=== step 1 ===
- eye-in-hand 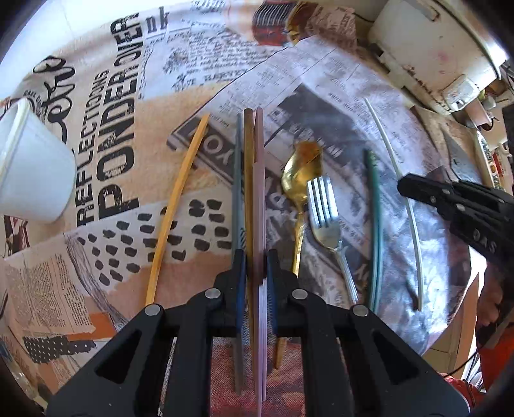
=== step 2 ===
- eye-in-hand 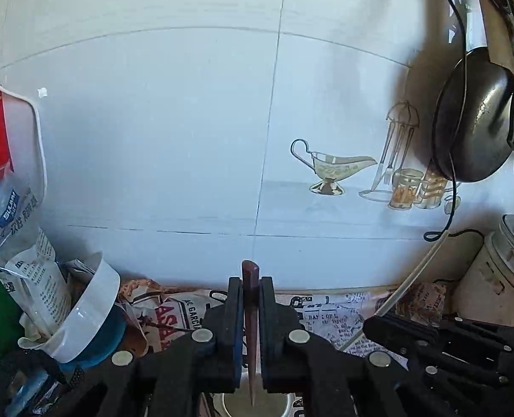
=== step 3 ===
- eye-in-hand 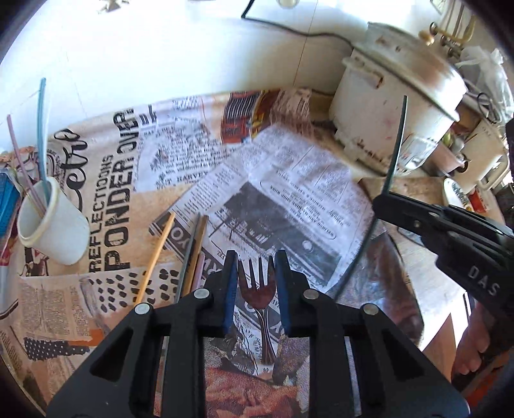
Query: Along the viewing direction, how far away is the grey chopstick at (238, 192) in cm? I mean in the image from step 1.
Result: 14.5 cm
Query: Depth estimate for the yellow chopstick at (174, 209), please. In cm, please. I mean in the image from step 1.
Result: 13.3 cm
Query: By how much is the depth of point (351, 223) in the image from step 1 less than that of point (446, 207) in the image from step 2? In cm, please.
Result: 25.9 cm
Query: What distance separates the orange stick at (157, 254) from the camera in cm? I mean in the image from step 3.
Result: 21.0 cm
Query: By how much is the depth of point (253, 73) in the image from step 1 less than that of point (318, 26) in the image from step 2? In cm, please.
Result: 7.5 cm
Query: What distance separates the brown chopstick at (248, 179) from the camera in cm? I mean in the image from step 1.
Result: 13.7 cm
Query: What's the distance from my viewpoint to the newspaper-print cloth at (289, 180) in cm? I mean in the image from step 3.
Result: 30.1 cm
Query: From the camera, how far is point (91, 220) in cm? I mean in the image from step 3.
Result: 21.6 cm
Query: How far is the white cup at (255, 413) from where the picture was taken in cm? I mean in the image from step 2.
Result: 24.7 cm
